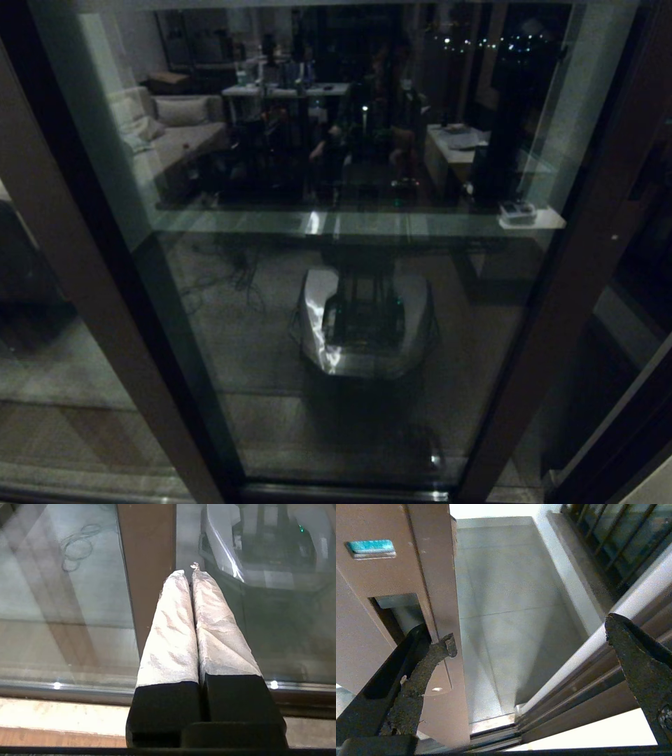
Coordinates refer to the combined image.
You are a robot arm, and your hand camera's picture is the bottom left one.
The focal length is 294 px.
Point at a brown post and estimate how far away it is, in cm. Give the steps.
Location: (144, 521)
Opposite edges: (122, 542), (175, 535)
Span in the image = sqrt((175 - 122)^2 + (542 - 535)^2) = 53 px
Physical span: about 9.1 cm
Distance = focal length * physical span / span in the image = 294 * 9.1 / 53 = 50.5 cm
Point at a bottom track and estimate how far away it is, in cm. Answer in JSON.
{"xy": [8, 691], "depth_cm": 102.9}
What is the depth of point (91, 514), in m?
0.521
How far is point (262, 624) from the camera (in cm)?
73.2
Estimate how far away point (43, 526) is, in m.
0.553
